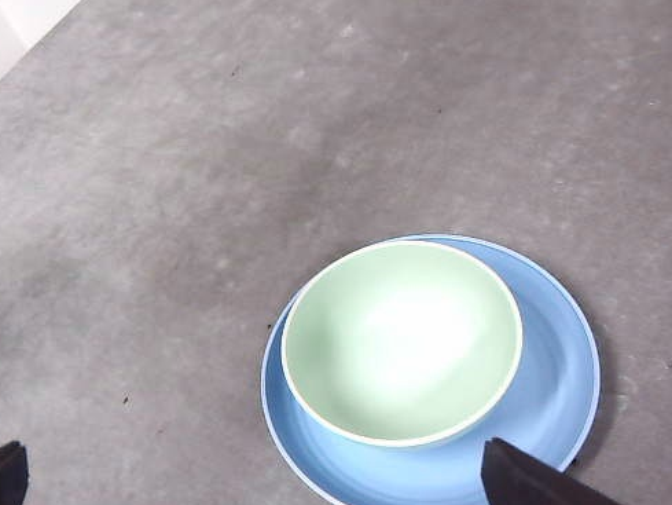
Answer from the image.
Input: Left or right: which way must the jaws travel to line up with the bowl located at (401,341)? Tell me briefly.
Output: Should be right.
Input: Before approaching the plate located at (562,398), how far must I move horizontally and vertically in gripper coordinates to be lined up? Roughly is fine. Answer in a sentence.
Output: The gripper should go 180 mm right and 107 mm down.
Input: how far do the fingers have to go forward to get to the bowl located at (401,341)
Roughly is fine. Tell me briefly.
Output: Around 283 mm to go.
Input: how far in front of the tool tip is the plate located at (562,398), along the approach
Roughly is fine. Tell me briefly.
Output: 217 mm from the fingertips.
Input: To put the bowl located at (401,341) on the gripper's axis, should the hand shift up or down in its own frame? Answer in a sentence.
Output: For pointing at the bowl located at (401,341), the required vertical shift in the tool frame is down.
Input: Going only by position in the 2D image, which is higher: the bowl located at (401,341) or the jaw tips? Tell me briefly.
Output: In the 2D image, the bowl located at (401,341) appears higher than the jaw tips.
